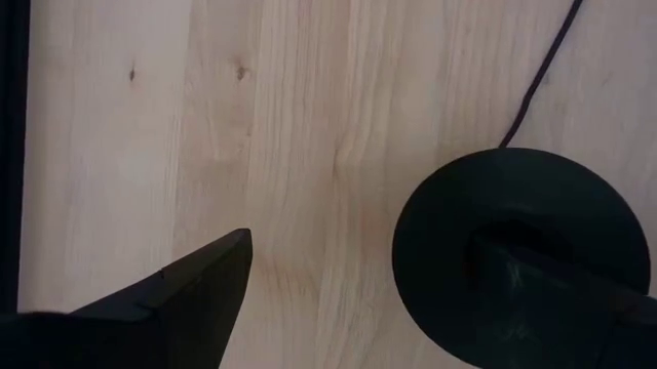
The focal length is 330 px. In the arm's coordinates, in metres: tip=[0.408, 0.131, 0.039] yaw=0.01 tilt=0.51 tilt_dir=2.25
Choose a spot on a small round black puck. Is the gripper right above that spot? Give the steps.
Small round black puck: at (436, 236)
Spot straight below the gripper: (384, 233)
Error right in the image ≈ 0.023 m
Error up in the image ≈ 0.003 m
Image right, in the arm's axes = (cos(yaw), sin(yaw)) = (cos(0.01), sin(0.01)) = (1.000, 0.010)
Image up, in the arm's axes = (-sin(yaw), cos(yaw)) = (-0.010, 1.000)
Move = error right × image right + error up × image up = 0.023 × (1.000, 0.010) + 0.003 × (-0.010, 1.000) = (0.023, 0.003) m
Target = tip + move = (0.408, 0.131) + (0.023, 0.003) = (0.431, 0.134) m
Distance to move = √(0.023² + 0.003²) = 0.023 m
Lined up (within 0.02 m)? 0.023 ≥ 0.02, so no
